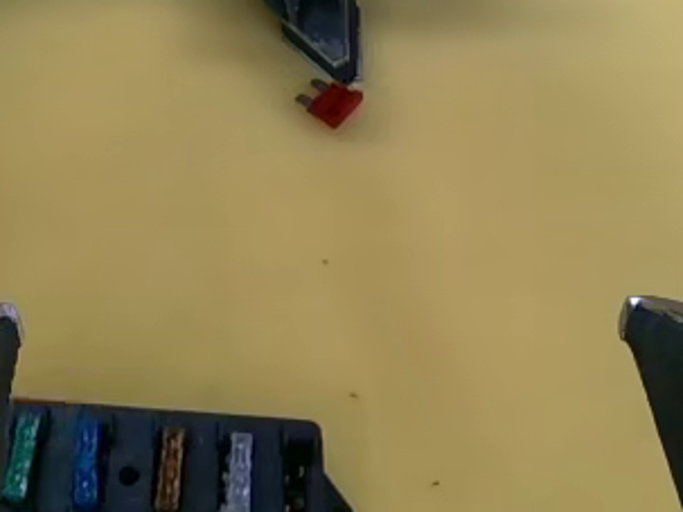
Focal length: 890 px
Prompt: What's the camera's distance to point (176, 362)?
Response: Around 9.1 in.

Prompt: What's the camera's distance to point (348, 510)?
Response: Around 8.4 in.

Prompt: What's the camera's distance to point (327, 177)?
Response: Around 10.8 in.

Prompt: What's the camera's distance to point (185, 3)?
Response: Around 12.0 in.

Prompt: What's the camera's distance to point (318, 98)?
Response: Around 11.5 in.

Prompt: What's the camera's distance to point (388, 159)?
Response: Around 11.2 in.

